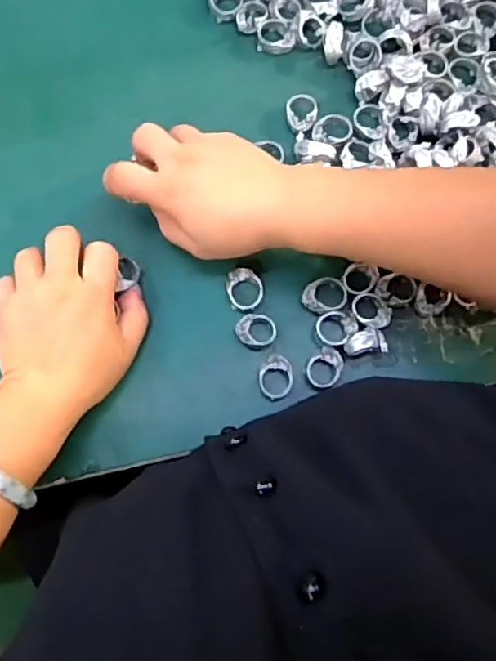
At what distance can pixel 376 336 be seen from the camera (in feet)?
1.34

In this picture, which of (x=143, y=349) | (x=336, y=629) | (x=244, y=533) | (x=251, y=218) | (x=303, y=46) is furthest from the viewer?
(x=303, y=46)

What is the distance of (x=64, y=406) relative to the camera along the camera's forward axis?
359 millimetres

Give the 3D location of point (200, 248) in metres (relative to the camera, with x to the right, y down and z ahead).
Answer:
(-0.031, -0.054, 0.393)

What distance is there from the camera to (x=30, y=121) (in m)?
0.45

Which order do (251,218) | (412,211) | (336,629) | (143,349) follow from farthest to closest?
(143,349) → (251,218) → (412,211) → (336,629)

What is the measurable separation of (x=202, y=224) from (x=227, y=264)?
5.9 cm

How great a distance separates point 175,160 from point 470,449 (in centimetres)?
24.5

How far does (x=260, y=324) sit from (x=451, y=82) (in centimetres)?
23.6

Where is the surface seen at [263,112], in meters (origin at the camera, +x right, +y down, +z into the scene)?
(0.012, -0.167, 0.454)

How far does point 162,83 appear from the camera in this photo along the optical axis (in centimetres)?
46.0

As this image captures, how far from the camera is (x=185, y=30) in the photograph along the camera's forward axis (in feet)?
1.53

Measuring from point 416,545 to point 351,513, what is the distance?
27 millimetres

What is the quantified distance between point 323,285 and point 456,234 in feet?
0.39

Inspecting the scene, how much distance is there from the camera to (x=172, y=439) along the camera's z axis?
1.334ft

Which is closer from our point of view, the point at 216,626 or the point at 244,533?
the point at 216,626

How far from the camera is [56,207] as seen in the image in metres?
0.45

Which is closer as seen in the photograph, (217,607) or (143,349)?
(217,607)

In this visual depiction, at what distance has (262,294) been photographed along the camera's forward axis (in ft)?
1.39

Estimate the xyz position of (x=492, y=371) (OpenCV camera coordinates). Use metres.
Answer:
(0.169, 0.028, 0.427)

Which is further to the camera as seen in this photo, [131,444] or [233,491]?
[131,444]

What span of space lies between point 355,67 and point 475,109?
9.6 cm

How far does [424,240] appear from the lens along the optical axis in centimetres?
33.6
